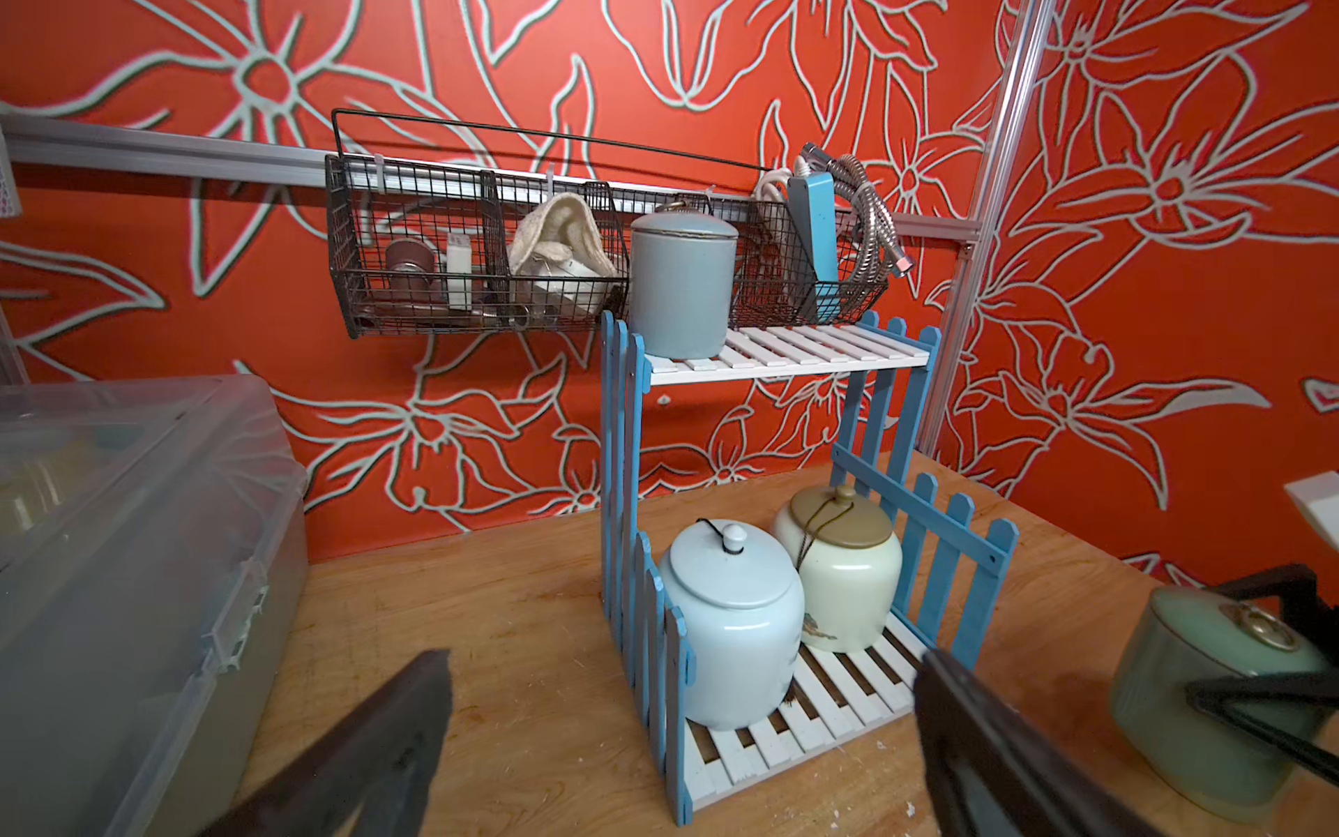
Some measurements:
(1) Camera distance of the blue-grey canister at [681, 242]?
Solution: approximately 31.1 cm
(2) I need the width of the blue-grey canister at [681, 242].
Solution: approximately 7.1 cm
